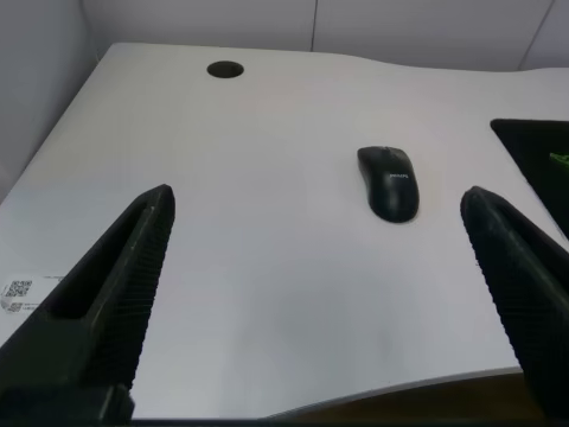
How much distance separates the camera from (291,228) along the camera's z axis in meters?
0.395

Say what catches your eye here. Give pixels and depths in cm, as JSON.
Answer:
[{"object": "small white label", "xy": [17, 292], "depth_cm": 32.3}]

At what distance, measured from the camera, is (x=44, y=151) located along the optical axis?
45.4 centimetres

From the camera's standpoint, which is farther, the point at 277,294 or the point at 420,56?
the point at 420,56

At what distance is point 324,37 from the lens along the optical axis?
0.700m

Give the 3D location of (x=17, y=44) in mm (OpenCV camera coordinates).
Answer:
(-303, -192, 432)

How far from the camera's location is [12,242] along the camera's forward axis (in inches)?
14.12

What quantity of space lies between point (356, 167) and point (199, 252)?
0.218m

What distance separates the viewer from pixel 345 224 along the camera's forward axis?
40.2 centimetres

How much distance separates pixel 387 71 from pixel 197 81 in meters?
0.318

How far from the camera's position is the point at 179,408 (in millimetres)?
270

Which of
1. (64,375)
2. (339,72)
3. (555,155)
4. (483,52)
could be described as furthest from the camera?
(483,52)

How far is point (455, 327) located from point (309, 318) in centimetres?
12.7

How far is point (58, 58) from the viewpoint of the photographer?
538mm

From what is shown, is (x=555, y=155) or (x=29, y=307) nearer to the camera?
(x=29, y=307)

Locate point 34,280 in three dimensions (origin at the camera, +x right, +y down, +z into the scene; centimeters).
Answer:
(-21.7, 5.8, 33.3)

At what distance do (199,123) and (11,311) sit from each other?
303mm

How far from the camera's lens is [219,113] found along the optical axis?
53.3 cm
